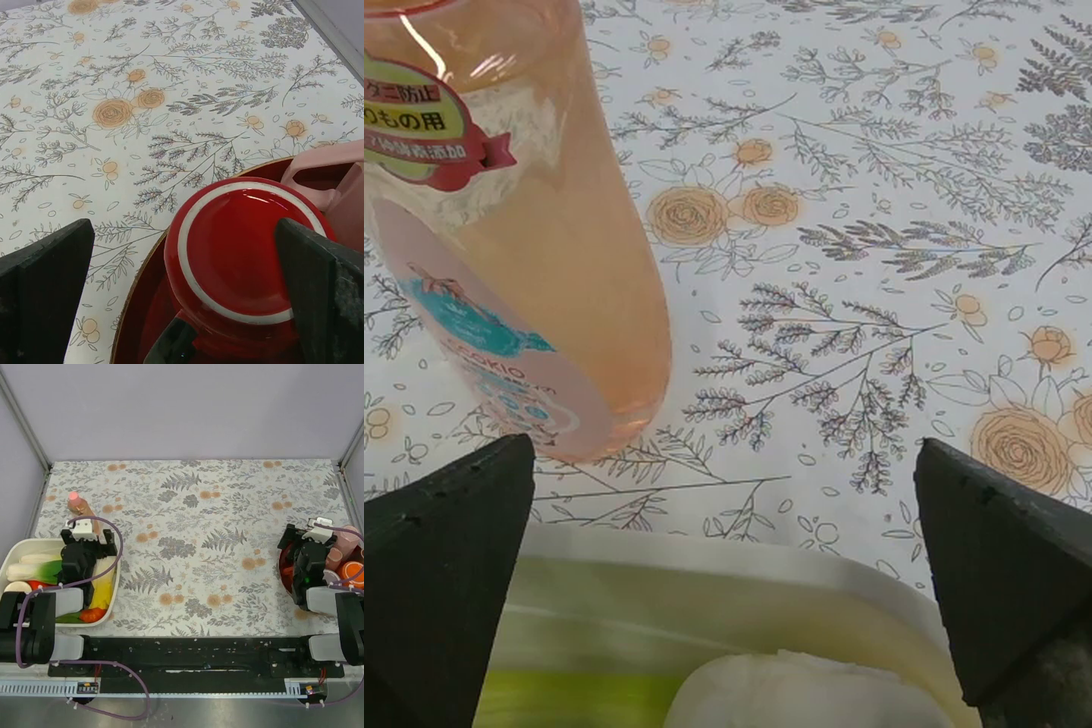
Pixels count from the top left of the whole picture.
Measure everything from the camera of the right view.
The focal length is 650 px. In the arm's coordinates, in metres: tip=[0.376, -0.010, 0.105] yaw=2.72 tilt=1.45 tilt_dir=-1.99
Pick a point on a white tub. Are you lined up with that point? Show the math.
White tub: pixel (842, 583)
Where the gripper would land if lowered vertically: (718, 572)
Gap right in the picture ≈ 0.028 m
Gap up in the picture ≈ -0.026 m
Picture right, in the arm's axes = (cos(yaw), sin(yaw)) = (cos(2.72), sin(2.72)) = (-0.912, 0.409)
Picture up, in the arm's axes = (-sin(yaw), cos(yaw)) = (-0.409, -0.912)
Move = gap right * picture right + gap up * picture up = 0.028 * (-0.912, 0.409) + (-0.026) * (-0.409, -0.912) = (-0.015, 0.035) m
New position = tip + move = (0.376, -0.010) + (-0.015, 0.035) = (0.361, 0.025) m
Distance to move = sqrt((-0.015)^2 + 0.035^2) = 0.038 m
Lined up (within 0.02 m)? 0.038 >= 0.02, so no
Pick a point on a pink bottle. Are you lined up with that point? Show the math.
Pink bottle: pixel (523, 258)
Where the gripper would land if lowered vertically: (718, 572)
Gap right in the picture ≈ -0.045 m
Gap up in the picture ≈ 0.038 m
Picture right, in the arm's axes = (cos(yaw), sin(yaw)) = (cos(2.72), sin(2.72)) = (-0.912, 0.409)
Picture up, in the arm's axes = (-sin(yaw), cos(yaw)) = (-0.409, -0.912)
Move = gap right * picture right + gap up * picture up = -0.045 * (-0.912, 0.409) + 0.038 * (-0.409, -0.912) = (0.025, -0.053) m
New position = tip + move = (0.376, -0.010) + (0.025, -0.053) = (0.401, -0.063) m
Distance to move = sqrt(0.025^2 + (-0.053)^2) = 0.059 m
Lined up (within 0.02 m)? 0.059 >= 0.02, so no
